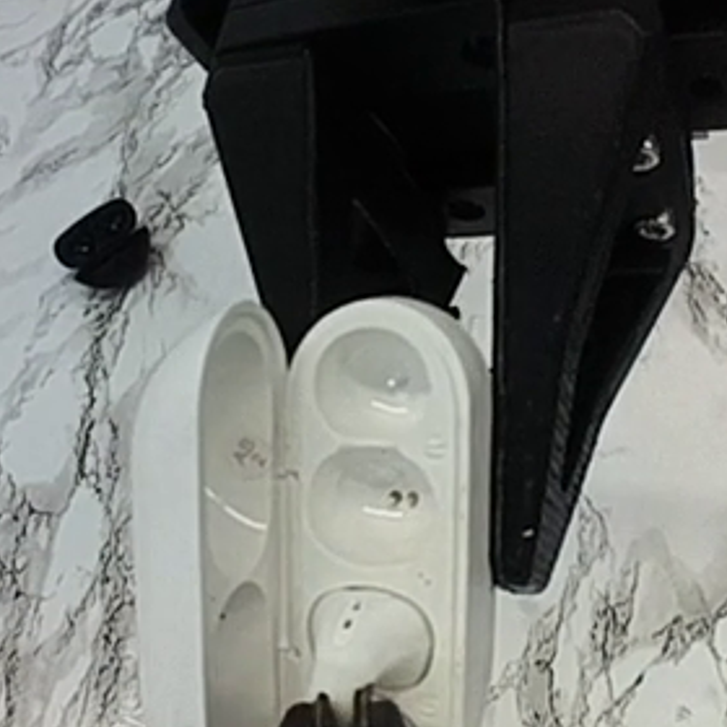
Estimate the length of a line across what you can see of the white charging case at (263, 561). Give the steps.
Real size: about 4.2 cm
Edge pixels: (137, 567), (487, 553)
Size in the image = sqrt((487 - 137)^2 + (567 - 553)^2) = 350 px
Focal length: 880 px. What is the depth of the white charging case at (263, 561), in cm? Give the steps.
Distance = focal length * real size / size in the image = 880 * 4.2 / 350 = 10.6 cm
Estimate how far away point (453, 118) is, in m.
0.148
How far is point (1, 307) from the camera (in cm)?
46.7
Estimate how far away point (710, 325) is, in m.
0.370
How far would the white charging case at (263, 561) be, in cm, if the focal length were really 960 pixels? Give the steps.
Distance = focal length * real size / size in the image = 960 * 4.2 / 350 = 11.5 cm
